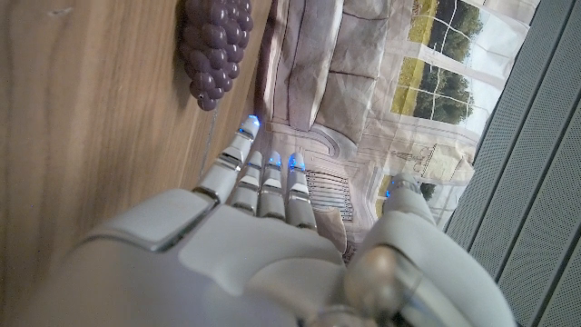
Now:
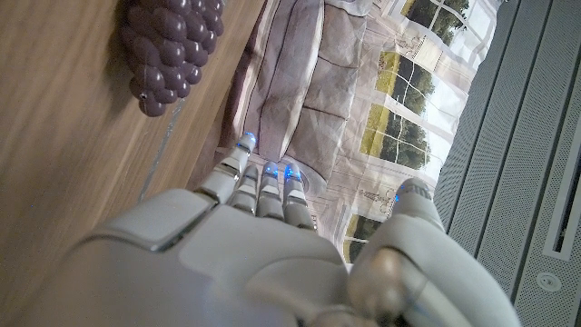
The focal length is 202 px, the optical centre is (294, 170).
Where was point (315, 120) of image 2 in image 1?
[342, 84]
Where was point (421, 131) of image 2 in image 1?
[463, 80]
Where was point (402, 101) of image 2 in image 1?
[440, 49]
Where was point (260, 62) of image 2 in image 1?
[283, 31]
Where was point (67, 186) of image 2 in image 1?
[161, 169]
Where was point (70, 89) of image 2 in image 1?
[157, 101]
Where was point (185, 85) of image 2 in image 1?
[229, 81]
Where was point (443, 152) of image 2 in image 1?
[490, 101]
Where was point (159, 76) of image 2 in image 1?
[210, 79]
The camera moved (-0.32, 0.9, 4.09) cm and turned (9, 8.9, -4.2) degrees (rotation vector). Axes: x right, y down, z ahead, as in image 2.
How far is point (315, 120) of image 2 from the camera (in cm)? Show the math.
Same point in image 1: (342, 84)
Lens distortion: small, but non-square pixels can throw off triangulation
Depth by eye ≈ 63.0 cm
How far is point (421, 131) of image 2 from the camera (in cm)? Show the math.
Same point in image 1: (463, 80)
Lens distortion: small, but non-square pixels can throw off triangulation
Depth by eye ≈ 69.8 cm
